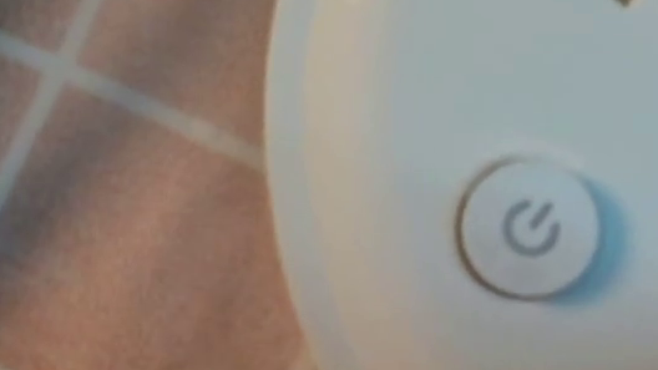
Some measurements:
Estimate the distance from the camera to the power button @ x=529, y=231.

11.8cm

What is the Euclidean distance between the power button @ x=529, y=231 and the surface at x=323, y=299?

2.4cm

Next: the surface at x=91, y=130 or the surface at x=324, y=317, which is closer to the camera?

the surface at x=324, y=317

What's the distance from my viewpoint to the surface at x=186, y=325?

15.3cm

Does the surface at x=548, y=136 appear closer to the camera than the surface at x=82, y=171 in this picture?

yep

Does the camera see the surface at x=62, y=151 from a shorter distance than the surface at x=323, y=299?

nope

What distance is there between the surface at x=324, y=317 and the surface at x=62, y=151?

4.8cm

